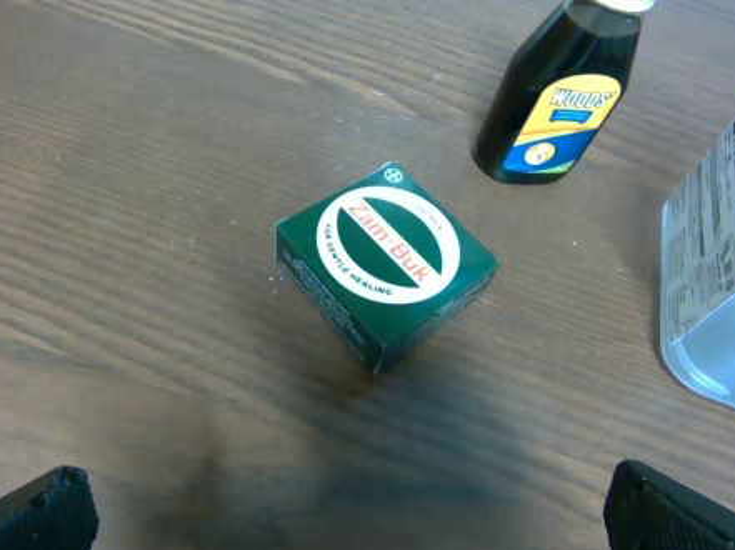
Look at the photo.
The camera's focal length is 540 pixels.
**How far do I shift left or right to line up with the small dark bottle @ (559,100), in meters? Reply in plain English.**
The sideways correction needed to align the end effector with the small dark bottle @ (559,100) is 0.094 m to the right.

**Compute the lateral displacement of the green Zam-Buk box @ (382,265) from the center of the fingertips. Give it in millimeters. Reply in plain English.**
The off-center distance of the green Zam-Buk box @ (382,265) from the gripper centerline is 18 mm to the right.

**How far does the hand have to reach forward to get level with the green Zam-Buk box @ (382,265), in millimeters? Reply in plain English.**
The axial distance from the jaws to the green Zam-Buk box @ (382,265) is 118 mm.

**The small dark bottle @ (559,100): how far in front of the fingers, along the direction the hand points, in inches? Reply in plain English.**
The fingertips would come level with the small dark bottle @ (559,100) after a forward move of 6.8 in.

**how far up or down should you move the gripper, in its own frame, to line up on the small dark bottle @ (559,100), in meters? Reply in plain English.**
For the arm to point straight at the small dark bottle @ (559,100), its up/down shift in the gripper's frame is 0.048 m up.

